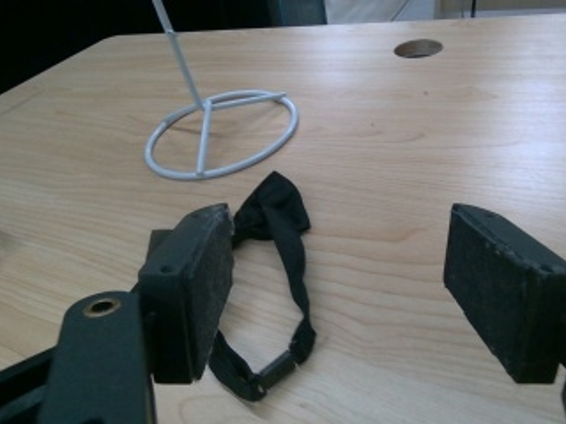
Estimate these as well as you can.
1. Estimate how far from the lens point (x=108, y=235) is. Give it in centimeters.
27
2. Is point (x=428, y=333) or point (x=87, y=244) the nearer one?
point (x=428, y=333)
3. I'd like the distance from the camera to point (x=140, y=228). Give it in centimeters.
27
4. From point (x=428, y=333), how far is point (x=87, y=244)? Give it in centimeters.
23
